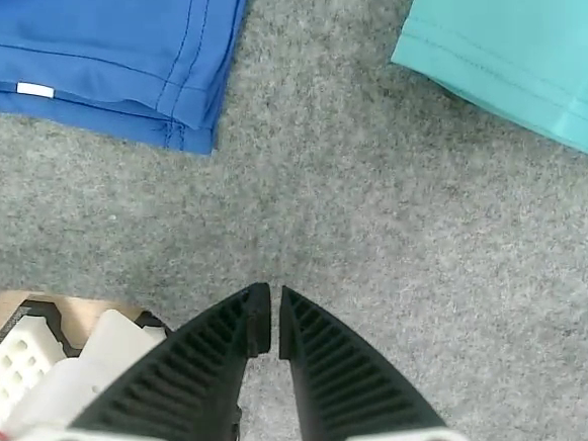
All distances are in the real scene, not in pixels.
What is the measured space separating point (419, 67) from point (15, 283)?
8.03 inches

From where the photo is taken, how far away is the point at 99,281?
0.22 m

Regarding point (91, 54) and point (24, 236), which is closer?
point (91, 54)

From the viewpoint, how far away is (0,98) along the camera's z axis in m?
0.19

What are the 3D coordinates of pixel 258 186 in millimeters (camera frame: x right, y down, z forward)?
(-17, -16, 219)

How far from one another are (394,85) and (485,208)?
8.2 cm

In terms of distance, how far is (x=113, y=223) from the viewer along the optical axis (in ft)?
0.70

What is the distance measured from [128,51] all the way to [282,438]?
0.707 feet

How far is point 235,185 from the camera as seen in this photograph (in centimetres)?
21.7

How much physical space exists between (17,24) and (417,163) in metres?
0.18

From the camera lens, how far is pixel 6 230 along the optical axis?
0.688 feet

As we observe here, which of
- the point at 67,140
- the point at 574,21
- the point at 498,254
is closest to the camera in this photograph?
the point at 574,21

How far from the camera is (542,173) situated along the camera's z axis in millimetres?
239

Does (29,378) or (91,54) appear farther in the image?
(29,378)

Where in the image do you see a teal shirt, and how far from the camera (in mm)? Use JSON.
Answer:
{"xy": [518, 52], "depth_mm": 179}

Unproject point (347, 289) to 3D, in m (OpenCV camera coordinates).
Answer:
(0.028, 0.037, 0.240)

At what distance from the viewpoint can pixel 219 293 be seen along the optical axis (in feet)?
0.75

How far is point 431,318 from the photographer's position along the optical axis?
0.830ft
